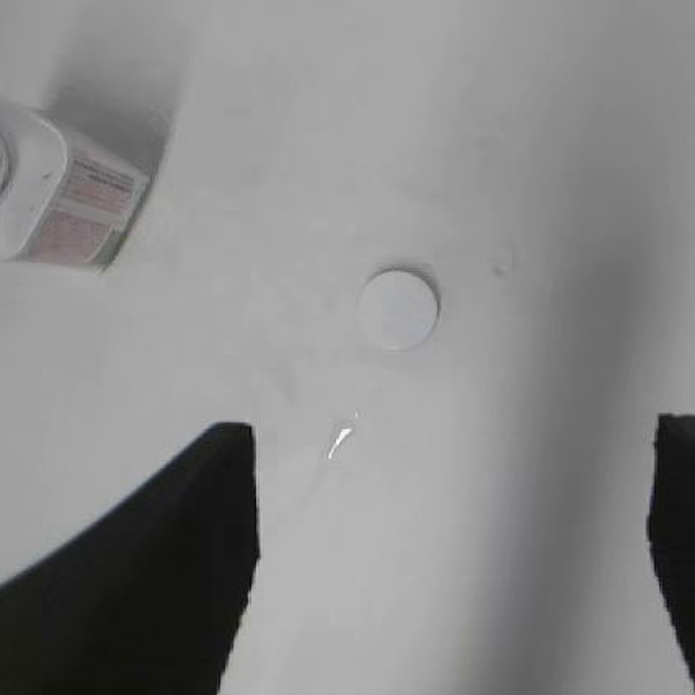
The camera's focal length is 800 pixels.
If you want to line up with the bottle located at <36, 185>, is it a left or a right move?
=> Left.
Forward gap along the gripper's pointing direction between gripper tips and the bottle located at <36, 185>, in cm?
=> About 19.1 centimetres.
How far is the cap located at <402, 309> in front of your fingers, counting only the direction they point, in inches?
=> About 10.1 inches.
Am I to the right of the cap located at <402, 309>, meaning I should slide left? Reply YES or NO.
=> YES.
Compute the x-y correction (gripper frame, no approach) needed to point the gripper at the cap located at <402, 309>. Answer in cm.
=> 2.2 centimetres to the left / 8.7 centimetres down.
